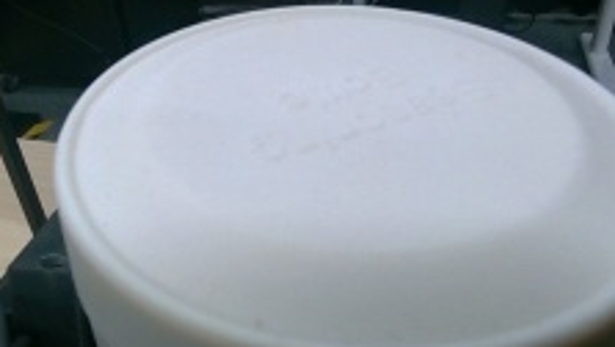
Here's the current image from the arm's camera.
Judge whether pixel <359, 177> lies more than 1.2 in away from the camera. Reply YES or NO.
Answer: YES
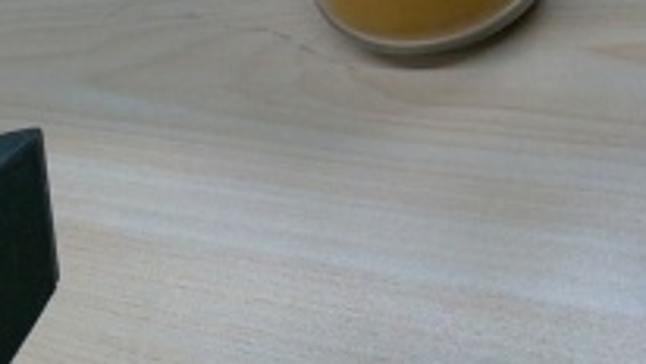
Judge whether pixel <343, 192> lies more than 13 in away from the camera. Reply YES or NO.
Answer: NO
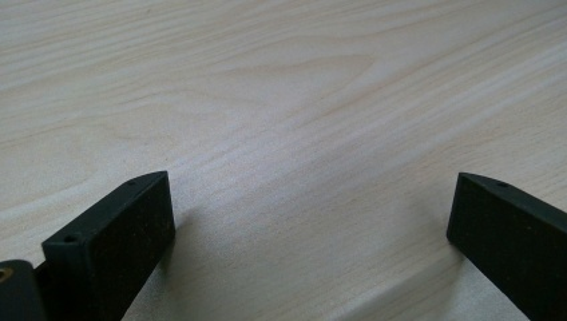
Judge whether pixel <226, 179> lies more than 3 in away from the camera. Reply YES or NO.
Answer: YES
